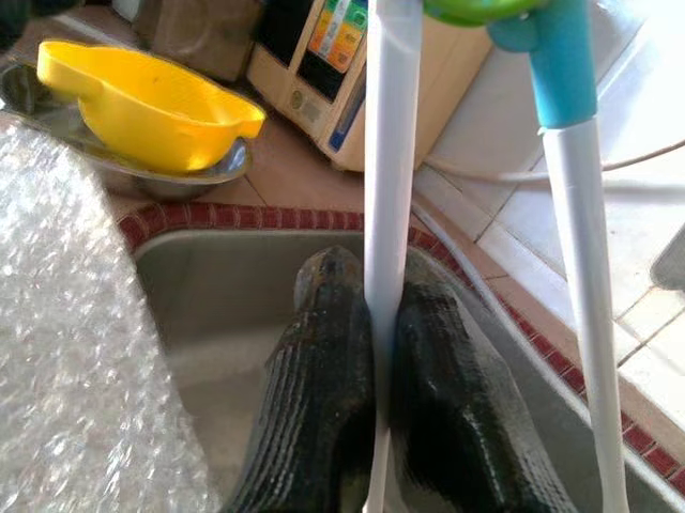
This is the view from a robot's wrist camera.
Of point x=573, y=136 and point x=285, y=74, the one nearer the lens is point x=573, y=136.
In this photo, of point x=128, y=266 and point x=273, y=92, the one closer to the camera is point x=128, y=266.
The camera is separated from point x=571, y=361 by 386mm.
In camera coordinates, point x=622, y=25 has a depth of 412mm.
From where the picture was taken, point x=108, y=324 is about 157mm away.
